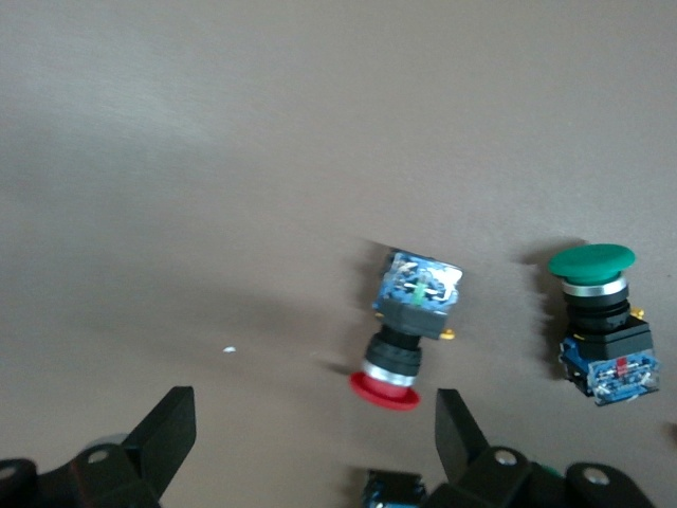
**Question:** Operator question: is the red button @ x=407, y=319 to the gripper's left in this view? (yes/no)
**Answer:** no

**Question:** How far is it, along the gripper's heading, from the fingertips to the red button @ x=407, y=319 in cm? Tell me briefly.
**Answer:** 3.9 cm in the pointing direction.

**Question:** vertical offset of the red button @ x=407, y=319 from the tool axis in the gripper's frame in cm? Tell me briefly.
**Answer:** 2.9 cm up in the wrist view.

